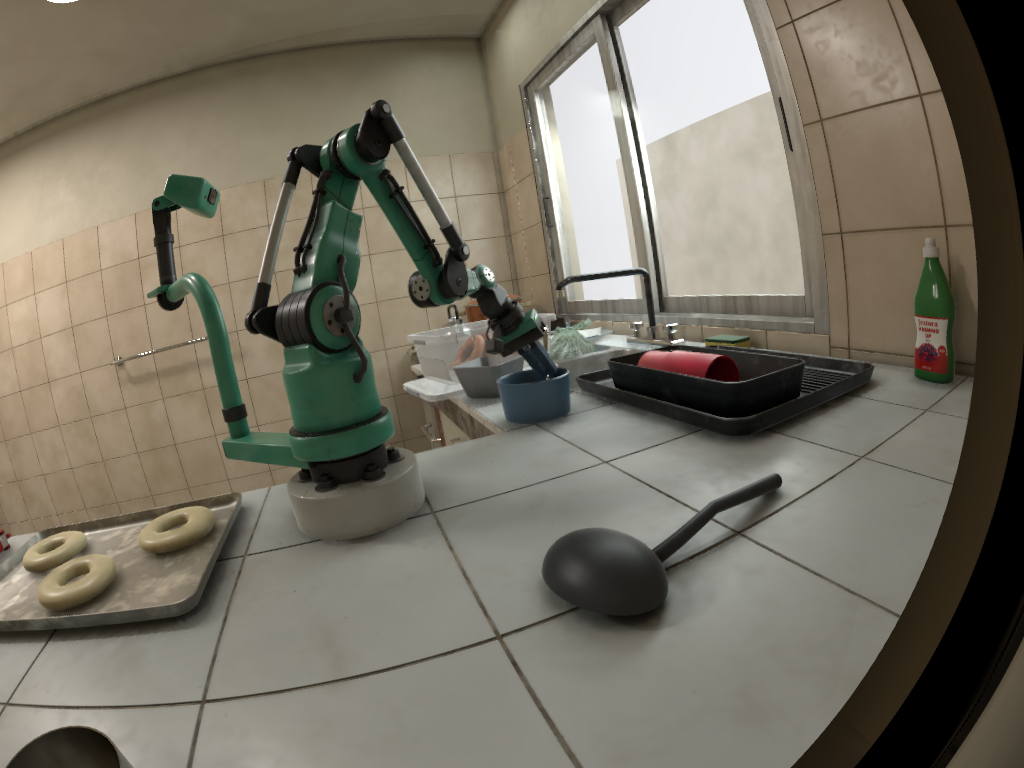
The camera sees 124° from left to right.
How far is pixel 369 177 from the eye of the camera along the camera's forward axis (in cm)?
47.2

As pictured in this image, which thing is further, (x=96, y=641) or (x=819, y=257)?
(x=819, y=257)

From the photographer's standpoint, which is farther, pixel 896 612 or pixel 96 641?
pixel 96 641

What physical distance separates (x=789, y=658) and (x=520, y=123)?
2.146 m

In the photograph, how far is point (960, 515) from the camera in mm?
13

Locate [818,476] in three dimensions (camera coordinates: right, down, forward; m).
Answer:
(0.289, 0.087, 0.375)

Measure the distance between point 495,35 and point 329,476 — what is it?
2.316 m

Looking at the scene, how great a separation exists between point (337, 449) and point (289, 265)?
6.055 feet

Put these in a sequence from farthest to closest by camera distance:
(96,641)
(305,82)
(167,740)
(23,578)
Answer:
(305,82)
(23,578)
(96,641)
(167,740)

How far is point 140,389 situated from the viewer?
174.5 cm

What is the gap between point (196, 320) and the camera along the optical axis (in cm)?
181.3

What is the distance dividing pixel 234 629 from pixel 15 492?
278.2 cm

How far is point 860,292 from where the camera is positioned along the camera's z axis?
2.318 feet

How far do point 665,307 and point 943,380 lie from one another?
917 millimetres

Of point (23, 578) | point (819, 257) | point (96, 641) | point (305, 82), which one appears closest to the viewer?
point (96, 641)

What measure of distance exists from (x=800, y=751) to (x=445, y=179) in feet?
7.686

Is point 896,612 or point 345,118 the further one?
point 345,118

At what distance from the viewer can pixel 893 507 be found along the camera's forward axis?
289 millimetres

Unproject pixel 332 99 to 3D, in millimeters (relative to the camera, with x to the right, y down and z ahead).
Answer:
(-863, -1368, 1873)

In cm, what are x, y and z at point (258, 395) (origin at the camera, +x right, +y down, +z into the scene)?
(-116.9, 5.3, 196.4)

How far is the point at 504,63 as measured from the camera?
6.157 ft

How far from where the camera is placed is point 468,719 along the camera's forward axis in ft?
0.649

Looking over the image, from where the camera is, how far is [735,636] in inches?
8.70
